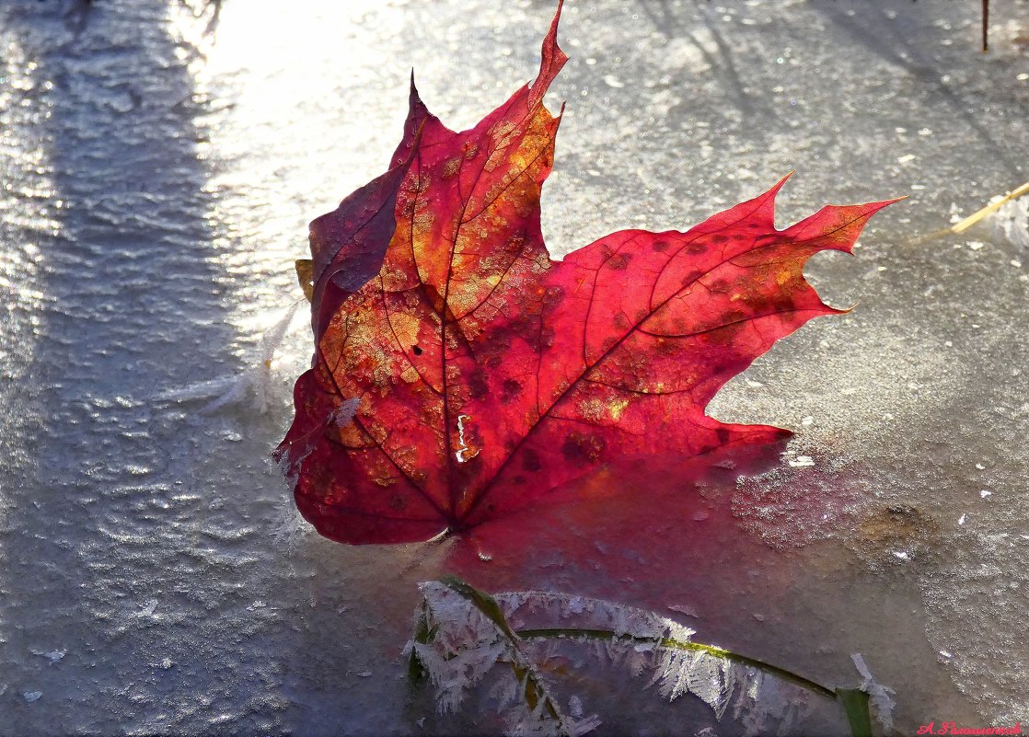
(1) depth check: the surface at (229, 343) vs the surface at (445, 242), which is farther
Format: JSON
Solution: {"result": "surface at (229, 343)"}
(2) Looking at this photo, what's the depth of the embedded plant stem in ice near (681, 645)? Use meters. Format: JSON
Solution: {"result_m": 0.243}
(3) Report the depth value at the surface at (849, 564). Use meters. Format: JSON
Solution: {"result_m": 0.259}
